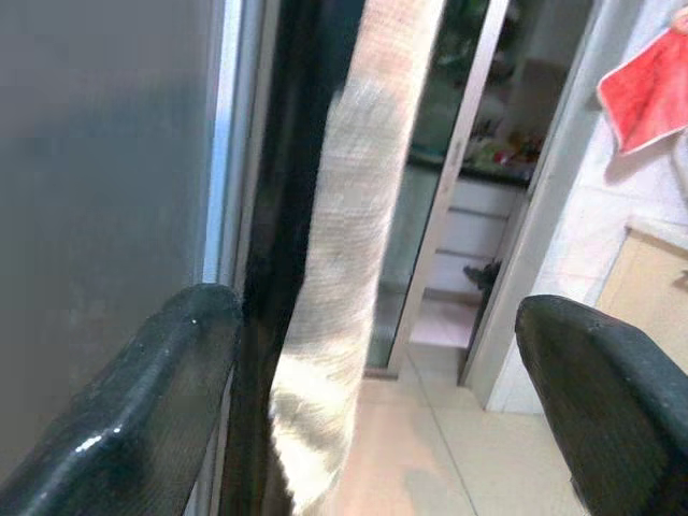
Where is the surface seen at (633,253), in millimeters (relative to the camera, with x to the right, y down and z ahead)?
(705, -11, 1074)

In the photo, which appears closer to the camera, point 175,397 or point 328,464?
point 175,397

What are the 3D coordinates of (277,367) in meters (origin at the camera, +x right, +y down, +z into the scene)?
(-0.017, 0.026, 0.104)

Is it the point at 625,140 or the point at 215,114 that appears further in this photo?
the point at 625,140

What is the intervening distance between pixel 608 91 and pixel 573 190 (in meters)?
0.229

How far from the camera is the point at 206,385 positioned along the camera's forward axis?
3.08 inches

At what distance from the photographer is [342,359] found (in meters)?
0.106

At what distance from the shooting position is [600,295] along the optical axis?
1.146m

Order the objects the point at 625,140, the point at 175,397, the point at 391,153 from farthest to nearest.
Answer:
the point at 625,140 → the point at 391,153 → the point at 175,397

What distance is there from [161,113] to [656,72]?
1192 mm

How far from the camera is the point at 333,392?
108 mm

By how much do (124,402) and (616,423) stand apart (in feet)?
0.238

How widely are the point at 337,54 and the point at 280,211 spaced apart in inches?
1.31

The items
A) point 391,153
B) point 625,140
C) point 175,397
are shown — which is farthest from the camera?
point 625,140

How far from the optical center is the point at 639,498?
0.064m

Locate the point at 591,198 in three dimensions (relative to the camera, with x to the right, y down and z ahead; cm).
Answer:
(58.9, -14.3, 105.3)

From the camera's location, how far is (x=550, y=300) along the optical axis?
0.092 meters

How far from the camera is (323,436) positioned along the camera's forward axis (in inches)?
4.29

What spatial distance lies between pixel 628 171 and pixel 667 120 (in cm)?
12.7

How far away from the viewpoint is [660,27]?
95.2 cm

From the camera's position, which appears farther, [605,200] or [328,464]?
[605,200]

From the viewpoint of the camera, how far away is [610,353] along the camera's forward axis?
7.0 cm

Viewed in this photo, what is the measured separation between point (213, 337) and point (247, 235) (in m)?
0.034
